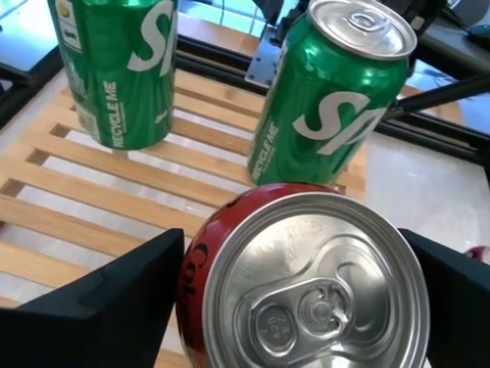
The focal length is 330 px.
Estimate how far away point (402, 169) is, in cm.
53.5
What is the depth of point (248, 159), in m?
0.241
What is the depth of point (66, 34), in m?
0.163
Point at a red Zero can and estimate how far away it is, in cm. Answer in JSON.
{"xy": [302, 284], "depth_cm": 7.8}
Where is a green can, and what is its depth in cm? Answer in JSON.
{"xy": [349, 40], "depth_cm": 14.0}
